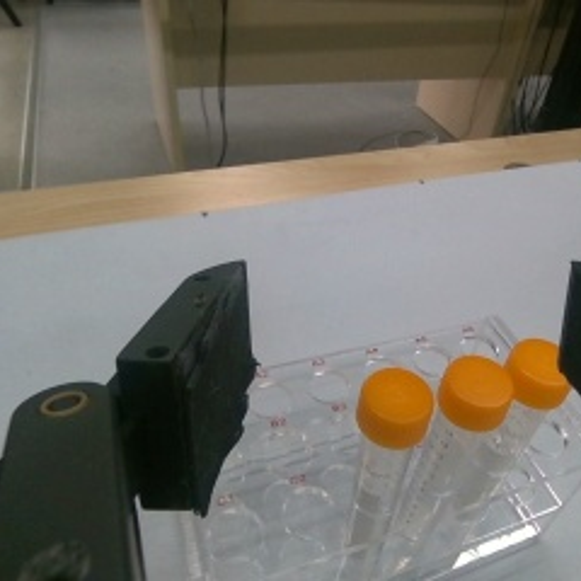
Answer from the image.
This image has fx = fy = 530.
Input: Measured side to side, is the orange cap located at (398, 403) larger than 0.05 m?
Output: no
